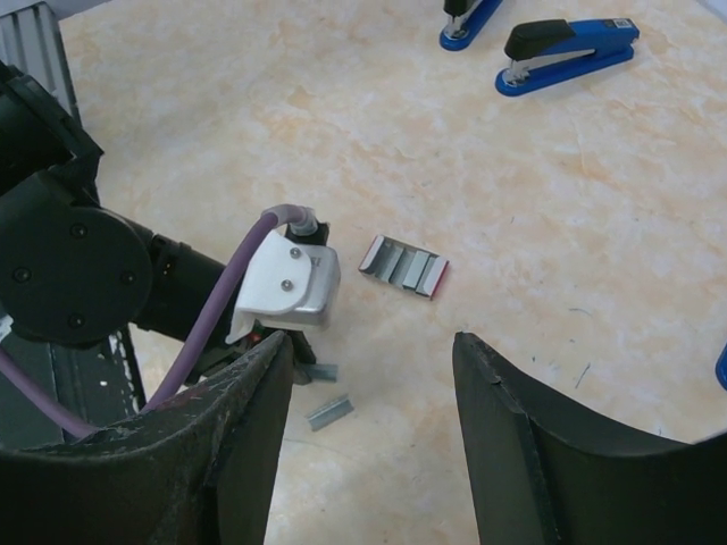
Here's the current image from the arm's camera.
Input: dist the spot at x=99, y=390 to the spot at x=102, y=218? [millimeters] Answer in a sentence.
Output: Measured point to point, the spot at x=99, y=390 and the spot at x=102, y=218 are 275mm apart.
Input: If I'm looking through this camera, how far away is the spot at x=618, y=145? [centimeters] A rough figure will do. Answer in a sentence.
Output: The estimated depth of the spot at x=618, y=145 from the camera is 47cm.
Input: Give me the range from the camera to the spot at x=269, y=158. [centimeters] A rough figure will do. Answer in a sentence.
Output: The spot at x=269, y=158 is at a depth of 53cm.
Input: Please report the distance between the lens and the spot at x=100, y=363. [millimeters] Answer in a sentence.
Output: The distance from the camera to the spot at x=100, y=363 is 444mm.
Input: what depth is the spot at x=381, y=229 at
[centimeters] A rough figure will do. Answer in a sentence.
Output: From where the picture was taken, the spot at x=381, y=229 is about 47cm away.
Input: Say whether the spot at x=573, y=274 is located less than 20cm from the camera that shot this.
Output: no
